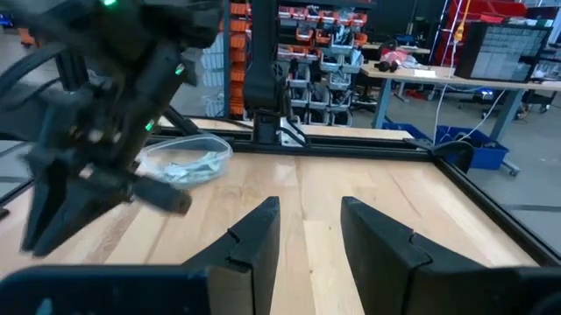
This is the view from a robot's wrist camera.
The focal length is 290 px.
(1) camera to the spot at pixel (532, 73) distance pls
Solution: Around 212.0 centimeters
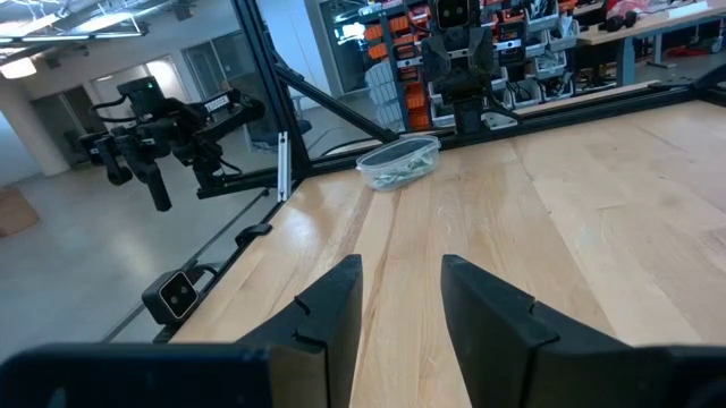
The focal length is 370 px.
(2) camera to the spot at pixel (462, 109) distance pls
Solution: Around 68.8 centimeters
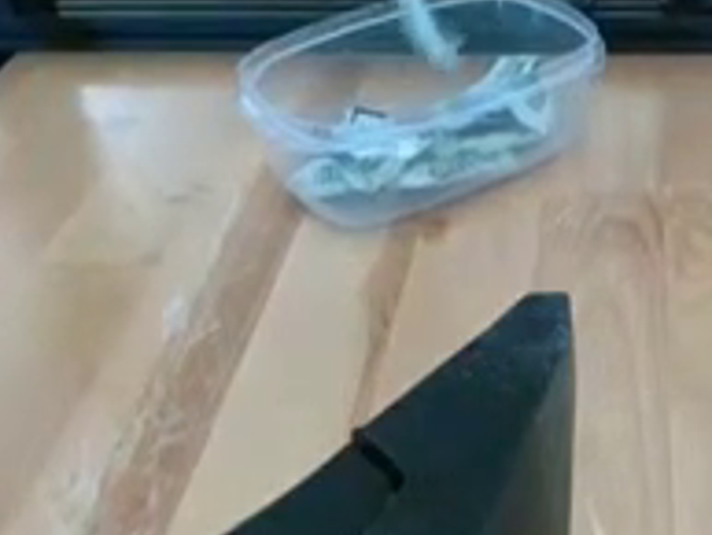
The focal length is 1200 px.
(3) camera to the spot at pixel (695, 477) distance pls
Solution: Around 34.1 centimeters
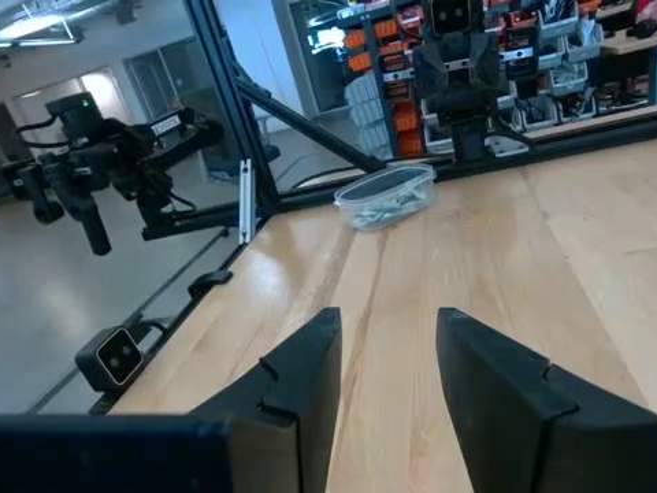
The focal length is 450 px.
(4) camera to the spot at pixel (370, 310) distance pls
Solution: Around 43.0 centimeters
